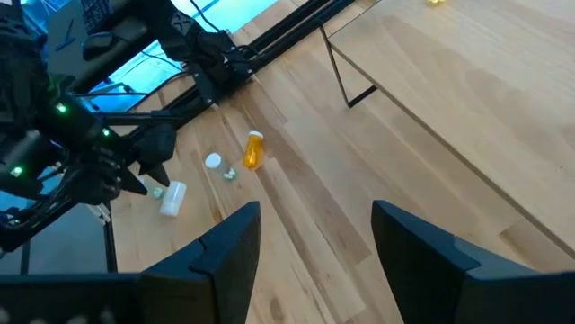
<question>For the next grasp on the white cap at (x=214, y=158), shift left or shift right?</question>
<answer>left</answer>
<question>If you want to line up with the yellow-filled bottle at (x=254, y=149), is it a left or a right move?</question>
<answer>left</answer>
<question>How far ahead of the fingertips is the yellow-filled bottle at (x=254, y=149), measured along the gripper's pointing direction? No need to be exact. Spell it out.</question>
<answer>forty centimetres</answer>
